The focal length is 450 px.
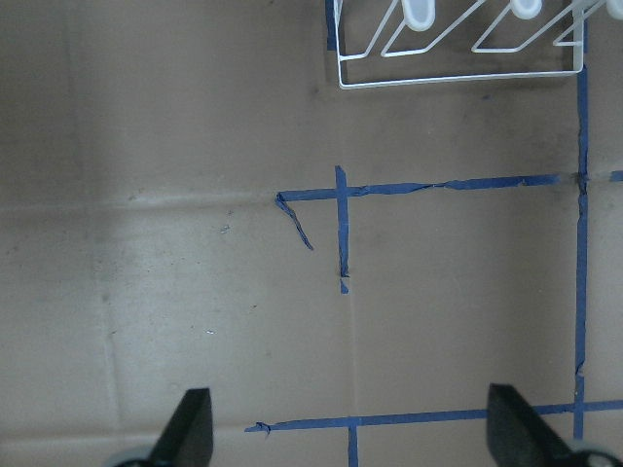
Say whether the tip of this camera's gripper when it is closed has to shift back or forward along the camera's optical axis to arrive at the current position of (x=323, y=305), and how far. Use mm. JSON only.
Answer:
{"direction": "forward", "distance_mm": 300}

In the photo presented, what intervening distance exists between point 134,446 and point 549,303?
1.500ft

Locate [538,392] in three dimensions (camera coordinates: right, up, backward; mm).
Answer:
(236, -167, -473)

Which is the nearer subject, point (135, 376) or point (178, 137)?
point (178, 137)

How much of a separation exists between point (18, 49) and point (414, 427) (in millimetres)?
545

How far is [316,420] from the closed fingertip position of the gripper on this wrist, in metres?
0.345

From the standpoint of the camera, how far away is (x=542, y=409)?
47.5 cm

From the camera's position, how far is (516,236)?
452mm

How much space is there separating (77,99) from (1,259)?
7.02 inches

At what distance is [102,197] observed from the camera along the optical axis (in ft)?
1.462

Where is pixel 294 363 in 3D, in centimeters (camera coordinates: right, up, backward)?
(-2.0, -13.4, -46.8)

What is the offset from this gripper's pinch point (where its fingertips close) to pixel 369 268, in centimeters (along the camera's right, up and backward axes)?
(4.4, 2.3, -29.5)

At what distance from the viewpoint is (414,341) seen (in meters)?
0.465

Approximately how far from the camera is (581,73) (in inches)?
17.00

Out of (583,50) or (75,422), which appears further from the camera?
(75,422)

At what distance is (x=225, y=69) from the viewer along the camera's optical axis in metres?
0.431

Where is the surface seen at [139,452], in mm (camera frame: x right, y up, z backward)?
(-185, -234, -480)

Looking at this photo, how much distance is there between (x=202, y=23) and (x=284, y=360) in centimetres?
34.0

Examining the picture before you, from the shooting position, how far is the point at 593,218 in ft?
1.477

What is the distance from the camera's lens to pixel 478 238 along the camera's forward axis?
17.81 inches

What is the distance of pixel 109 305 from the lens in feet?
1.507

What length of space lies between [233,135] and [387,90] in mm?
155

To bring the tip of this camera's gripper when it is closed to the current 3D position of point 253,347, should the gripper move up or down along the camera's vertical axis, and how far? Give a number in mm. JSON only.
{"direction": "down", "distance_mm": 60}

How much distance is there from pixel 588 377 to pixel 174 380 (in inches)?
16.98
